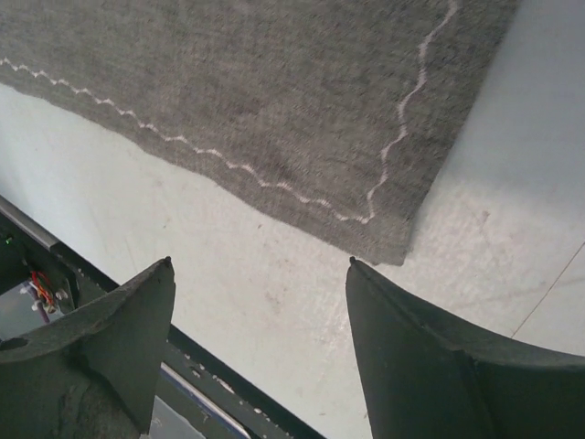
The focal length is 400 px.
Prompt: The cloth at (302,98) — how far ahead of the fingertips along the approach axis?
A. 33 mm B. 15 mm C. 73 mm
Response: C. 73 mm

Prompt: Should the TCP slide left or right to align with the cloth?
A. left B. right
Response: B. right

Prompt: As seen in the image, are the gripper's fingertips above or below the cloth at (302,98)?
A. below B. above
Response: A. below

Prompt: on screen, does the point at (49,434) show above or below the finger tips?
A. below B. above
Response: A. below

